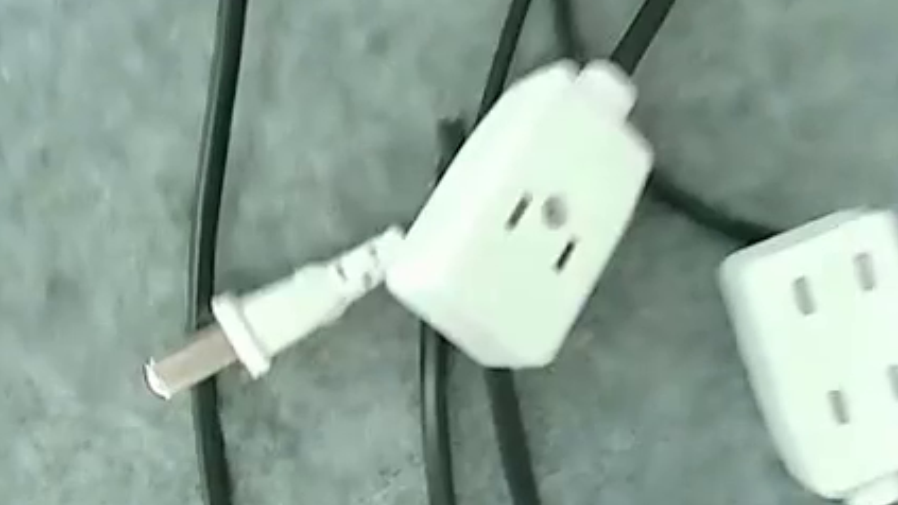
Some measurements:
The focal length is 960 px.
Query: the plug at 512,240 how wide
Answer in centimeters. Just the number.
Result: 3.3
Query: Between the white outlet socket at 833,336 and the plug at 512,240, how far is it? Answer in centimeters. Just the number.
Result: 6.2
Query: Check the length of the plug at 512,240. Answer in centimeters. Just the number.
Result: 5.9
